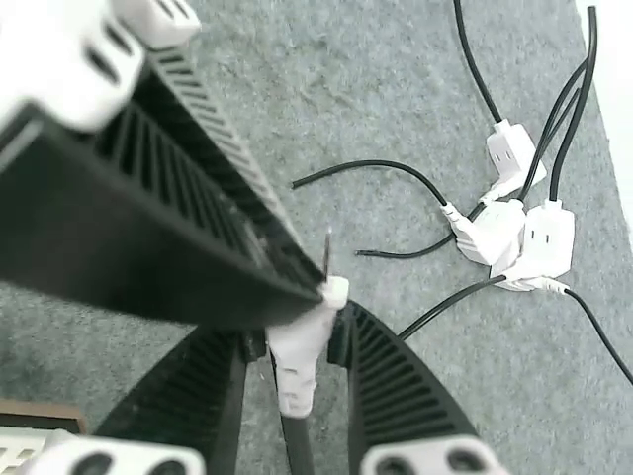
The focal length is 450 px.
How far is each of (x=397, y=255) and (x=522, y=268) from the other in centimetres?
9.6

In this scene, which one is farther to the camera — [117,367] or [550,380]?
[550,380]

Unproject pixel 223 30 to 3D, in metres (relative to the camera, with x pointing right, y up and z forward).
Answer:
(-0.057, 0.130, 0.291)

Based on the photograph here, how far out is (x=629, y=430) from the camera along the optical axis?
1.404ft

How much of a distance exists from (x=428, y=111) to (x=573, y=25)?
21.7 cm

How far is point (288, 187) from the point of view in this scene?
0.986 ft

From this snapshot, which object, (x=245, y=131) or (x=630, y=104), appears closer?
(x=245, y=131)

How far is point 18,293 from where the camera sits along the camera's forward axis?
231mm

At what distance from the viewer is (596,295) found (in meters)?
0.424

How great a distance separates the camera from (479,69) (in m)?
0.384

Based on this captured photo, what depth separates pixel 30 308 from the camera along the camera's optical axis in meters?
0.233

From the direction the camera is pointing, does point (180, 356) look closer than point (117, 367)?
Yes

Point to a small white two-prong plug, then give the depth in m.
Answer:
(298,369), 0.125 m

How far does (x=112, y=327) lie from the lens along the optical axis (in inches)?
9.75

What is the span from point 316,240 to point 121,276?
0.247 metres

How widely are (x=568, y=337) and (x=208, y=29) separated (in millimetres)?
387

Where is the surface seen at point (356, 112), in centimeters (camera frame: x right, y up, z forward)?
(3.3, 8.8, 32.8)

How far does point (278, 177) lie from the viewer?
0.978ft
